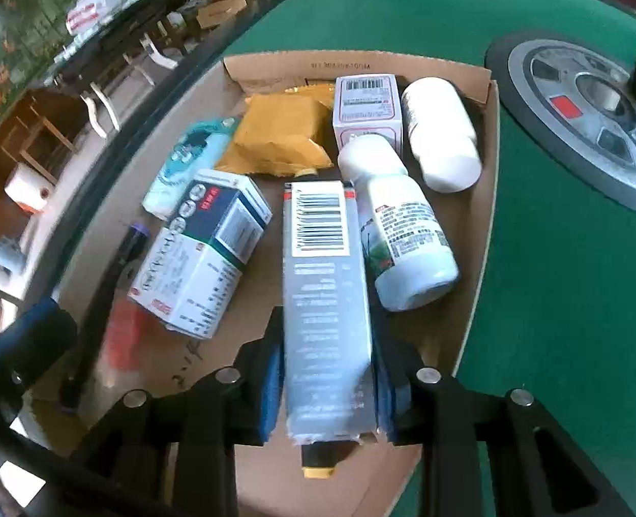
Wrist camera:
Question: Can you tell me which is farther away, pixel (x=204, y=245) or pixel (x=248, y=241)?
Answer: Pixel (x=248, y=241)

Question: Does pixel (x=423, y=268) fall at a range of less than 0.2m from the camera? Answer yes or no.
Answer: Yes

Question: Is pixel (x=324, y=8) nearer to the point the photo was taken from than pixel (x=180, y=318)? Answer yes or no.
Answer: No

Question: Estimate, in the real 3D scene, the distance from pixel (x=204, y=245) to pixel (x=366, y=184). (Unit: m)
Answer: About 0.074m

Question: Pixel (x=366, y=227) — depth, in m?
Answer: About 0.121m

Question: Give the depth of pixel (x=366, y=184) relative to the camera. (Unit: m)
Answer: About 0.129m

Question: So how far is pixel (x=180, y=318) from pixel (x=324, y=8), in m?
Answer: About 0.360m

